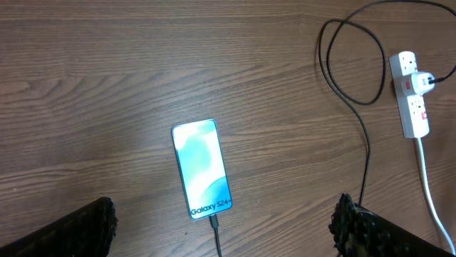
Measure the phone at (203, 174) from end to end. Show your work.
Real size ≈ 15.7 cm
Edge pixels: (192, 122), (212, 214)
Size in the image = √((212 − 192)² + (214 − 122)²) = 94 px
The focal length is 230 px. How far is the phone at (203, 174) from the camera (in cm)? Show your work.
Depth = focal length × real size / size in the image = 230 × 15.7 / 94 = 38.4 cm
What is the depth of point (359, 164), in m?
0.514
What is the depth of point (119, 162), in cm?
35.7
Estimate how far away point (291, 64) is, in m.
0.469
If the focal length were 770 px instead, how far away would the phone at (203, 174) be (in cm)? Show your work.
Depth = focal length × real size / size in the image = 770 × 15.7 / 94 = 128.6 cm
